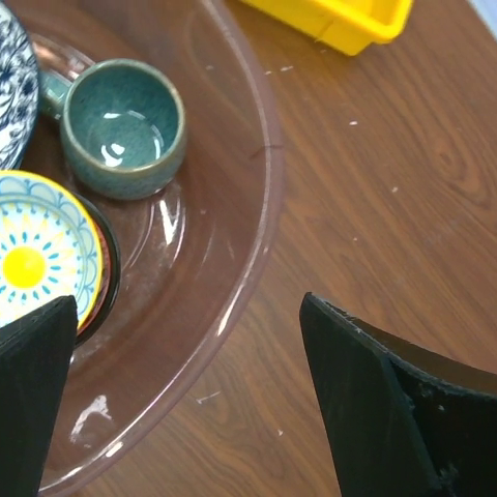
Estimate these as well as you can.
The straight-line distance between the gripper tips and the blue-floral plate at pixel 4,242 is 0.186 m.
Measured at the fingertips, my distance to the plastic bin at pixel 347,25 is 0.372 m.
